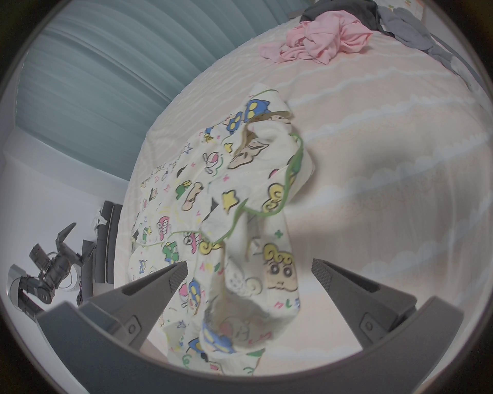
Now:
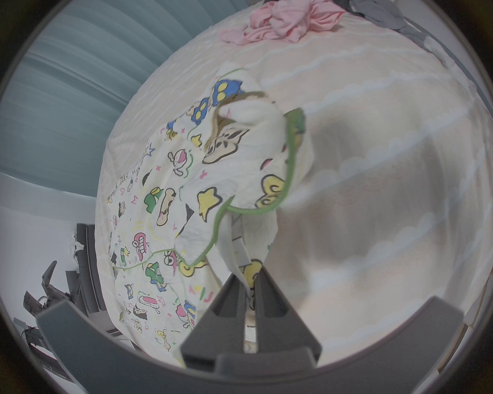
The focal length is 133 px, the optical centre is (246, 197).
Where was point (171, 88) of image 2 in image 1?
[212, 95]
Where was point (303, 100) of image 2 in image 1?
[322, 121]
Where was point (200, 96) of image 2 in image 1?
[236, 109]
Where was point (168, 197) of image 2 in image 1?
[195, 189]
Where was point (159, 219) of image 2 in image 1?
[184, 205]
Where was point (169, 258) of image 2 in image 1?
[188, 239]
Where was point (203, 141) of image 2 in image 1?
[234, 149]
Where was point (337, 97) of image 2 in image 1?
[354, 120]
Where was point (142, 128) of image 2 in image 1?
[183, 128]
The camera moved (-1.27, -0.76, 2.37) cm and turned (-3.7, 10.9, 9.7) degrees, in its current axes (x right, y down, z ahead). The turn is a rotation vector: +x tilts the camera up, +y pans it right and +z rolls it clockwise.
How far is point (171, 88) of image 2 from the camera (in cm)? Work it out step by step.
Match in image 1: (212, 95)
Lens distortion: too large to triangulate
Depth by eye ≈ 28.9 cm
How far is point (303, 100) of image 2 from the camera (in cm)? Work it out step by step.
Match in image 1: (322, 121)
Lens distortion: too large to triangulate
Depth by eye ≈ 12.1 cm
